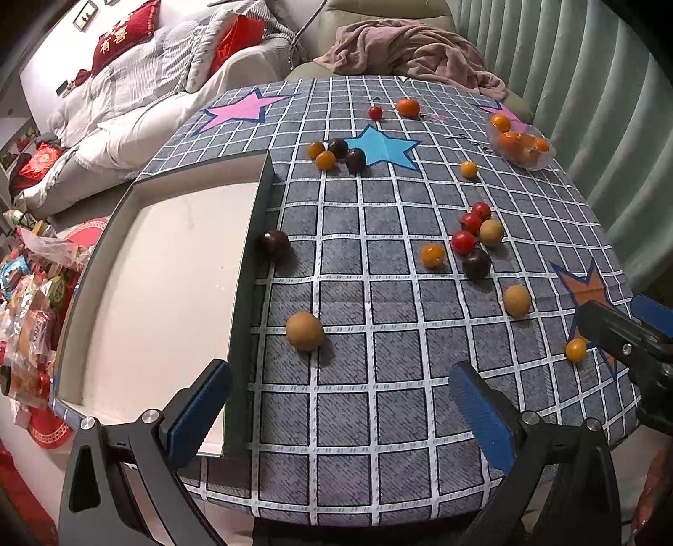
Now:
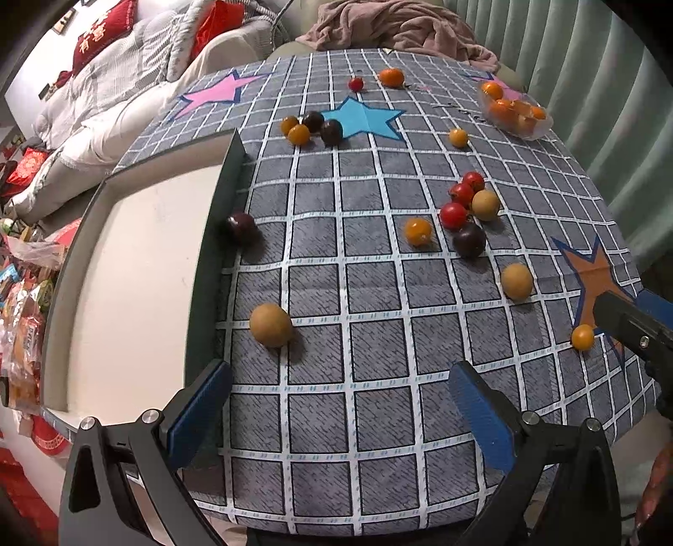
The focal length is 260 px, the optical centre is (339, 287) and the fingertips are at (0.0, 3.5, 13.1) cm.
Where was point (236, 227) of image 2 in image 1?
[272, 243]
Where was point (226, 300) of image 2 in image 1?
[261, 308]
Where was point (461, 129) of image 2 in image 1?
[471, 161]
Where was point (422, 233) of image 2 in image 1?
[436, 257]
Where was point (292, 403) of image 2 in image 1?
[320, 401]
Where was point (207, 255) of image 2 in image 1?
[247, 266]
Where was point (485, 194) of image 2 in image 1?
[491, 223]
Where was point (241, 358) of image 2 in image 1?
[273, 361]
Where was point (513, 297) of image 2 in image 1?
[513, 314]
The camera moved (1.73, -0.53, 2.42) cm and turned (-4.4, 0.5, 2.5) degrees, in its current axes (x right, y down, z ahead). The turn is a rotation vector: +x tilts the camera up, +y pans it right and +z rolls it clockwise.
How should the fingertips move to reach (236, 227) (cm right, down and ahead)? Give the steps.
Match in image 1: (272, 243)
Lens distortion: too large to triangulate
Depth ≈ 17.4 cm
Right of the camera ≈ -7.4 cm
Down from the camera ≈ -4.3 cm
From the fingertips = (right, down, depth) - fingertips = (-7.4, -4.3, 17.4) - (0.0, 3.5, 13.1) = (-7.4, -7.8, 4.3) cm
Between the fingers? no
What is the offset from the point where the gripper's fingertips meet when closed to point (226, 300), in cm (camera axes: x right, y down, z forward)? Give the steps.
Match in image 1: (261, 308)
Lens distortion: too large to triangulate
Depth ≈ 17.0 cm
Right of the camera ≈ -7.9 cm
Down from the camera ≈ 1.0 cm
From the fingertips = (right, down, depth) - fingertips = (-7.9, 1.0, 17.0) - (0.0, 3.5, 13.1) = (-7.9, -2.5, 3.9) cm
Between the fingers? no
